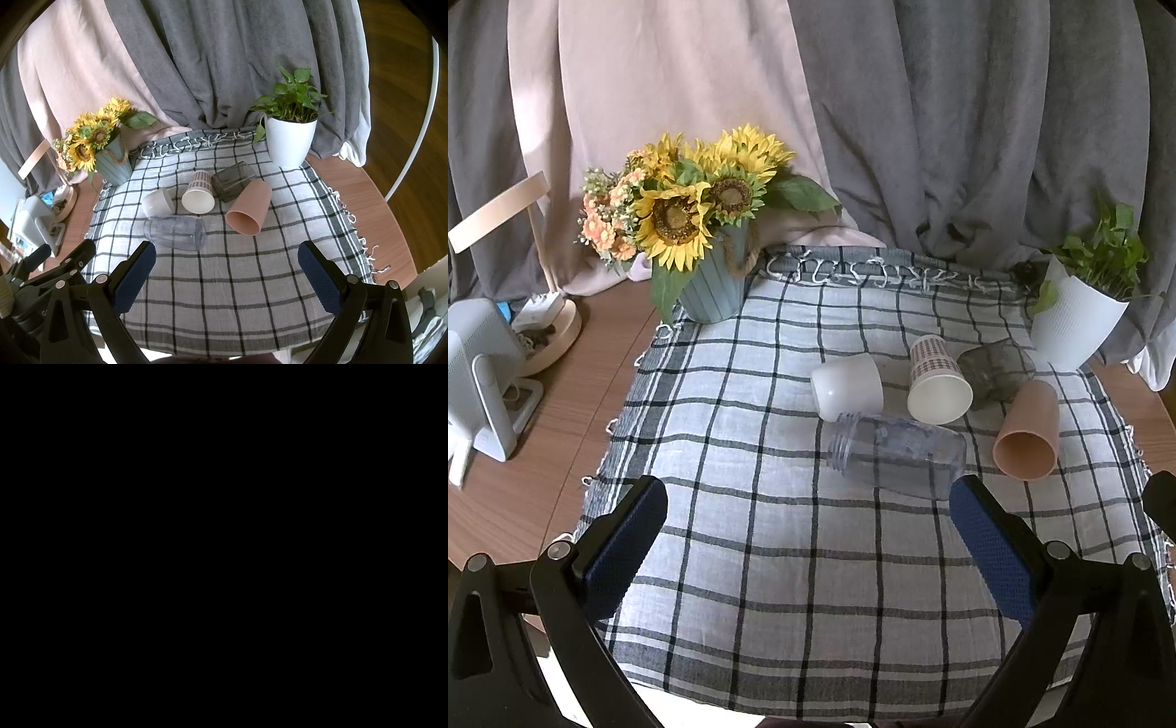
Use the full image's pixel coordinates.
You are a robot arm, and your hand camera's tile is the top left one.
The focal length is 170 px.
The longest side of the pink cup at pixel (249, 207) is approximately 12.2 centimeters.
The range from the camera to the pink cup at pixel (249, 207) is 31.8 centimeters.
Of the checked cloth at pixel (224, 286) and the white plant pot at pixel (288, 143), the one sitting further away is the white plant pot.
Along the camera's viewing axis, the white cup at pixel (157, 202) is 36.8 centimeters out.
